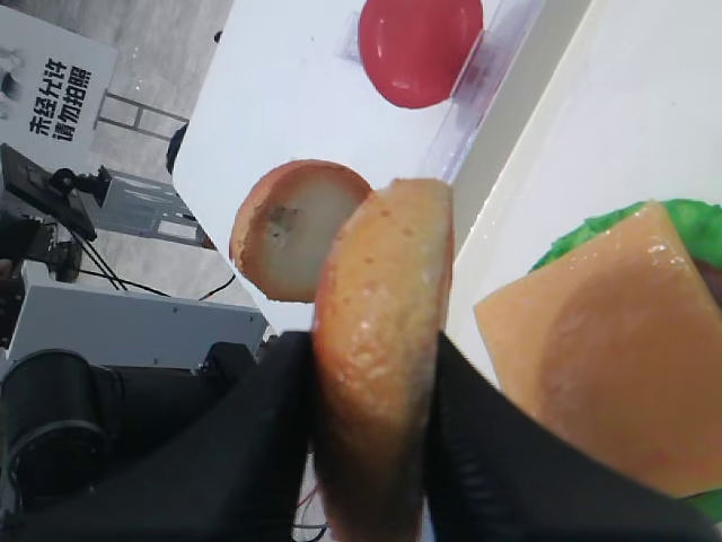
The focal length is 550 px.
Tell me if the surface at (x=299, y=386) is nearer to the camera than 20 cm. Write 1 for yes and 0 for no. -> 1
What's the depth of the surface at (x=115, y=263) in this frame? A rough figure will do. -> approx. 417 cm
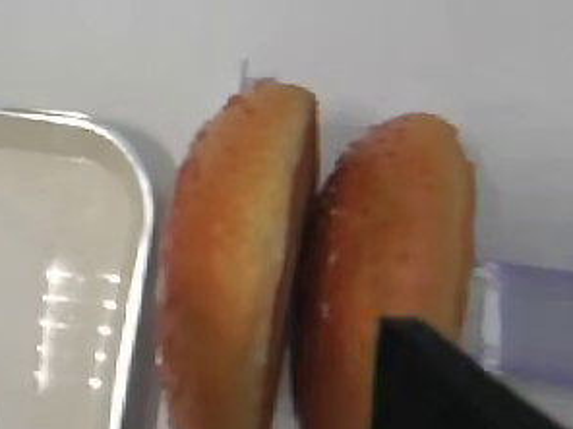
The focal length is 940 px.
Tell me if the surface at (x=26, y=26) is nearer to the camera than 39 cm. Write 1 for yes and 0 for no. -> 1
What's the depth of the surface at (x=535, y=159) in this frame? A rough figure will do. -> approx. 29 cm
